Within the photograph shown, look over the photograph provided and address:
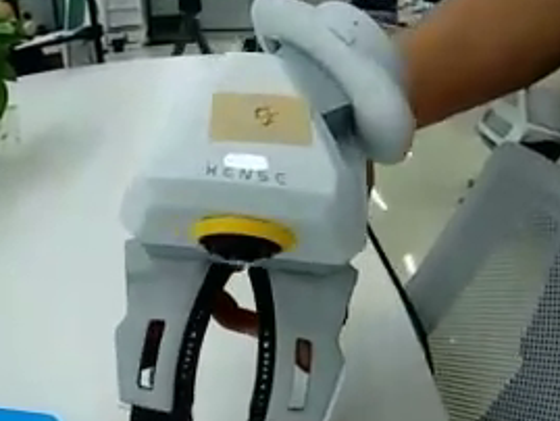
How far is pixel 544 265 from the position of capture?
0.278 m

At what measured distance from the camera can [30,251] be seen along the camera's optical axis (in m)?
0.400

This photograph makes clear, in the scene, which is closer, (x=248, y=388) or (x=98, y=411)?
(x=98, y=411)

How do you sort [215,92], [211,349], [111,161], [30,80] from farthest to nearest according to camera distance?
[30,80] > [111,161] > [211,349] > [215,92]

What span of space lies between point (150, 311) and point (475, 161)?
3.494 meters

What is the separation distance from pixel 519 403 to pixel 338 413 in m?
0.137

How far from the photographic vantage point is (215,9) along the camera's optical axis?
581.8 cm

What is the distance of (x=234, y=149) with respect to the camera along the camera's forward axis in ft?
0.338

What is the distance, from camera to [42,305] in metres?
0.328

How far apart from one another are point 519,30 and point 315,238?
0.657 ft

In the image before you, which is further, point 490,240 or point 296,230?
point 490,240

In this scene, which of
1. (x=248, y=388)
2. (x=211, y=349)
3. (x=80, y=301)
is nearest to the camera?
(x=248, y=388)

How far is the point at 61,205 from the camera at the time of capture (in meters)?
0.494

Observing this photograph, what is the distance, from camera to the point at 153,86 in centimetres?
111.5

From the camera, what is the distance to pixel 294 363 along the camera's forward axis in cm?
15.4

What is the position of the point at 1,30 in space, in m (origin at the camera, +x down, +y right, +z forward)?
(-0.274, -0.367, 0.492)

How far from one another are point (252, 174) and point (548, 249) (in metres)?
0.269

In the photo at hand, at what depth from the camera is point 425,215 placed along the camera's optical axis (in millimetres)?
2380

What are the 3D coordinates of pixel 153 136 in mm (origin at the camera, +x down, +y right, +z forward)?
(-130, -210, 722)

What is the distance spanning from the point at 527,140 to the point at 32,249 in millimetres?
1870

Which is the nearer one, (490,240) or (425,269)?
(490,240)

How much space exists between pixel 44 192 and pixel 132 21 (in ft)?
19.899

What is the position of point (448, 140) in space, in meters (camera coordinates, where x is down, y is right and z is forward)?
(-0.647, 1.491, 3.656)
